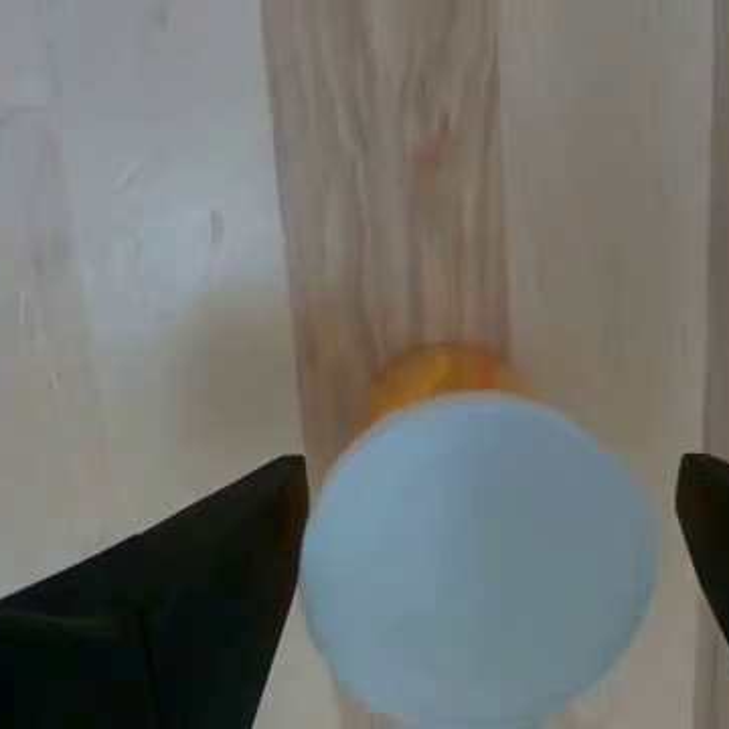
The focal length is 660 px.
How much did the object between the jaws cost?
Can't tell from the photo.

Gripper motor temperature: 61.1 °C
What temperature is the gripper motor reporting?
The gripper motor is reporting 61.1 °C.

What is the distance that the fingertips are from the white cap at (480, 557), in millimeters? Return JSON.
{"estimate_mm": 28}

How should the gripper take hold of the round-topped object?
Gently, by its opposite sides.

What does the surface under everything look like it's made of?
Wood planks.

